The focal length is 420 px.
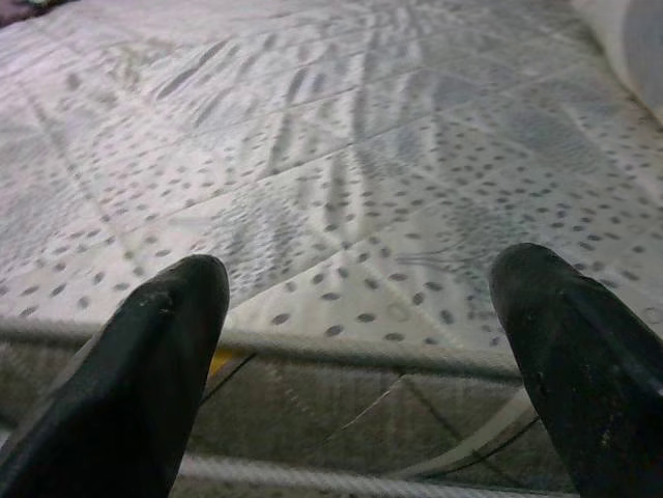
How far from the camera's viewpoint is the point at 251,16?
697mm

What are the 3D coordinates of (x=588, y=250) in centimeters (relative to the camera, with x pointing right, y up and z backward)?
(14.2, -0.2, -23.1)

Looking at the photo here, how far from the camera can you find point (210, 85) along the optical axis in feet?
1.484

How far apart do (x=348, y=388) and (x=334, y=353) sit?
0.055 feet

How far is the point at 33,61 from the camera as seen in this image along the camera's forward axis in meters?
0.530

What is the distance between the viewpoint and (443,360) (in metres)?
0.184

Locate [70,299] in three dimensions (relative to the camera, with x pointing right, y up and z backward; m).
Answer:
(-0.137, -0.027, -0.217)

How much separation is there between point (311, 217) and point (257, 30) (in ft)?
1.593

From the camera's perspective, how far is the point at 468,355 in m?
0.184

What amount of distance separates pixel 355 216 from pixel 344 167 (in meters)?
0.061

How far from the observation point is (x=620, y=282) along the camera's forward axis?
211 mm

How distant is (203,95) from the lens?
1.417 feet

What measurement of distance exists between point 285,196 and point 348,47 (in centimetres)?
35.6

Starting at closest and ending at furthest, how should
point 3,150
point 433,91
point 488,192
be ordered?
point 488,192 → point 3,150 → point 433,91

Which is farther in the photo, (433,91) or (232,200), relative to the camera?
(433,91)

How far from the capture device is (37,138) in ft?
1.200

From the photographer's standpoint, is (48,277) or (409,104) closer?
(48,277)

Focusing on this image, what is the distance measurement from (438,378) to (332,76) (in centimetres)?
37.7

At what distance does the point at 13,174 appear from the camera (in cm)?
31.9

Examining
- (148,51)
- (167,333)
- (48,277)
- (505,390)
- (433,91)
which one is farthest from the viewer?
(148,51)

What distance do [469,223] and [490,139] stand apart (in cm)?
12.1

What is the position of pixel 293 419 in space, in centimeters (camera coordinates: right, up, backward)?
(-1.8, -7.9, -19.4)

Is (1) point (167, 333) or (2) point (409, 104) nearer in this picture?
(1) point (167, 333)
